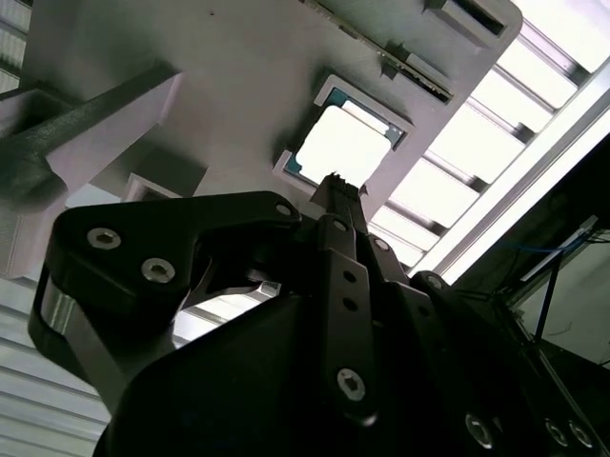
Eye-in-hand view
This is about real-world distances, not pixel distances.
Between the spot at (227, 55) and the spot at (517, 244), the distance is 1.325 m.
The distance of the spot at (534, 294) from the spot at (582, 295) is about 0.170 m.
The depth of the spot at (513, 153) is 0.232 m.
From the lens, the spot at (227, 55) is about 0.195 m away.
